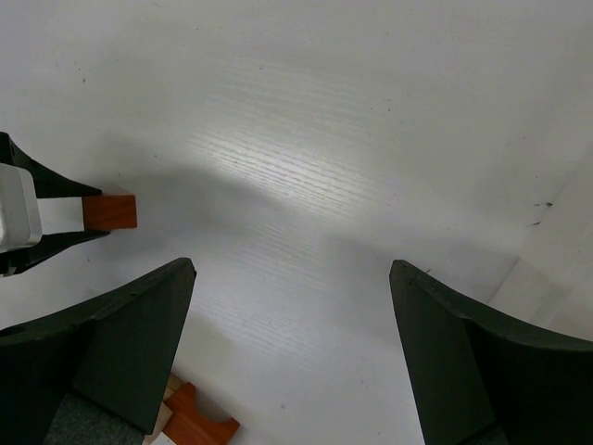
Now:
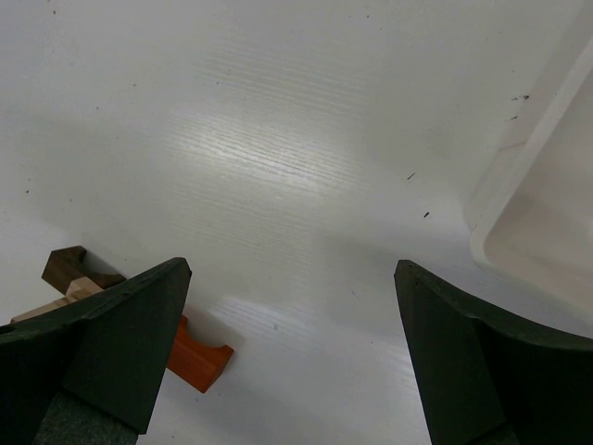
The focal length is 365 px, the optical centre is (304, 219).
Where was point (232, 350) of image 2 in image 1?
[237, 425]
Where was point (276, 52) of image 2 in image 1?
[296, 136]
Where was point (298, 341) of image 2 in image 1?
[304, 423]
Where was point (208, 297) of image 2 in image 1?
[216, 368]
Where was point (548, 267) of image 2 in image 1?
hidden
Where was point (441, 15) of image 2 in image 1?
[464, 114]
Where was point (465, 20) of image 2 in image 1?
[488, 122]
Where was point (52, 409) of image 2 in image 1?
on the gripper
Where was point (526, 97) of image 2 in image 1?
[549, 205]
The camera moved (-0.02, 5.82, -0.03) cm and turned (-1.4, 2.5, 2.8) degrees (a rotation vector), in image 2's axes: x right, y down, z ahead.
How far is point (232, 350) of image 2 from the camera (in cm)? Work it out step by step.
Match in image 1: (237, 425)
Lens distortion: small
Without the rotation = (237, 425) rotated by (1.4, -2.5, -2.8) degrees = (231, 418)
Shift in y = 418 - 350 = 68 px
Pixels from centre = 418 - 219 = 199 px
Depth = (focal length * move down - pixels from centre * move ahead) / shift = (365 * 5.82 - 199 * (-0.03)) / 68 = (2124.3 - (-5.97)) / 68 = 2130.27 / 68 = 31.3 cm
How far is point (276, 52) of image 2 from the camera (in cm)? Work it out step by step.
Match in image 1: (296, 136)
Lens distortion: small
Without the rotation = (296, 136) rotated by (1.4, -2.5, -2.8) degrees = (276, 127)
Shift in y = 127 - 52 = 75 px
Pixels from centre = 127 - 219 = -92 px
Depth = (focal length * move down - pixels from centre * move ahead) / shift = (365 * 5.82 - (-92) * (-0.03)) / 75 = (2124.3 - 2.76) / 75 = 2121.54 / 75 = 28.3 cm
